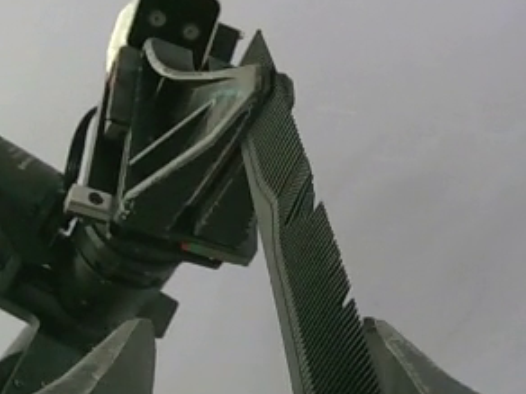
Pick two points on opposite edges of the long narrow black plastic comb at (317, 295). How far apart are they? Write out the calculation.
True span ≈ 1.7 cm
Endpoints: (276, 304), (349, 289)
Span in the image = √((349 − 276)² + (304 − 289)²) = 75 px
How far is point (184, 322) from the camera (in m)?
0.733
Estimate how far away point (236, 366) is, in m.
0.748
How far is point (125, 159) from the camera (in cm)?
28.7
